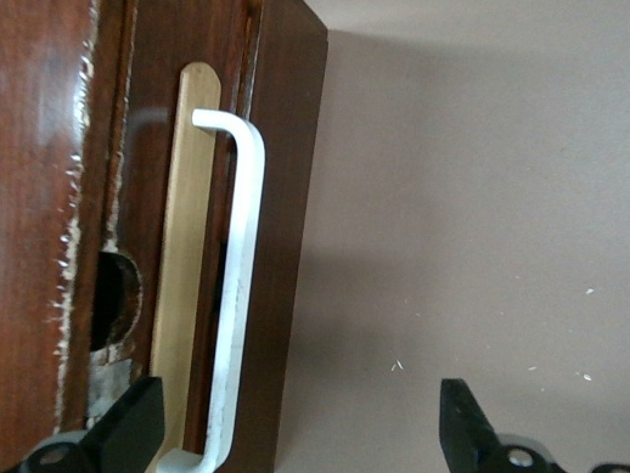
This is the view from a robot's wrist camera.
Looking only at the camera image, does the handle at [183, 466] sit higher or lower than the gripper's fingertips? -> lower
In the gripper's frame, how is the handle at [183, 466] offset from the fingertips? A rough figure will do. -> left: 2 inches; down: 2 inches; forward: 2 inches
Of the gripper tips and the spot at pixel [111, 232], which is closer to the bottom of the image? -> the gripper tips
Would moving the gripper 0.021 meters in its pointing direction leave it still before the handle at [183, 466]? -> yes
